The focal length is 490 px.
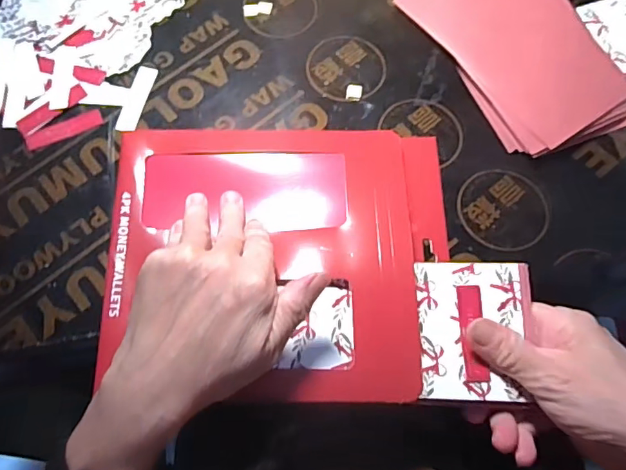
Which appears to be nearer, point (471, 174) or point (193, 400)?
point (193, 400)

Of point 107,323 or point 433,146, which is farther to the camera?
point 433,146

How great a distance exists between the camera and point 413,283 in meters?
0.327

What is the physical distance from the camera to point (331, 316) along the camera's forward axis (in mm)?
319

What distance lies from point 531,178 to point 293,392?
23.5cm

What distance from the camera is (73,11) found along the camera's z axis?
1.336ft

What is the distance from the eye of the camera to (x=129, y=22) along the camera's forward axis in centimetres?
40.8

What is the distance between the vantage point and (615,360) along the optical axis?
0.905 feet

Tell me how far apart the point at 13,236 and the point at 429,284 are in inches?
11.58

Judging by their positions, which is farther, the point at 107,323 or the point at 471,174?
the point at 471,174

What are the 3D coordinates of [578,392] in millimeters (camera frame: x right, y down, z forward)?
(139, 85, 272)

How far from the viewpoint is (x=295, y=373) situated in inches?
11.94

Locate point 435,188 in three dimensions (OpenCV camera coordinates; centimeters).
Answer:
(8.7, -3.3, 37.0)

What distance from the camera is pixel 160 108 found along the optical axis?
1.254ft

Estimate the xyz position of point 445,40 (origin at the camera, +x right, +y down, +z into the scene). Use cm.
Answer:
(10.2, -15.2, 40.9)

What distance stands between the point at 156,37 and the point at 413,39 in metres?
0.214

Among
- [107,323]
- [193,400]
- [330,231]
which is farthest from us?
[330,231]

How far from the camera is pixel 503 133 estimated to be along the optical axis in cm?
38.7

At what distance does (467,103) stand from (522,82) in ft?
0.130

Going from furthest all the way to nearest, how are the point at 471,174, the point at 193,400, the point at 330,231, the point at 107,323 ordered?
the point at 471,174 > the point at 330,231 > the point at 107,323 > the point at 193,400

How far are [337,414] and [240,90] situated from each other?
0.973ft

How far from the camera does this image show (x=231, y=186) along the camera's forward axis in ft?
1.159

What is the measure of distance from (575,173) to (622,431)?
0.633 feet
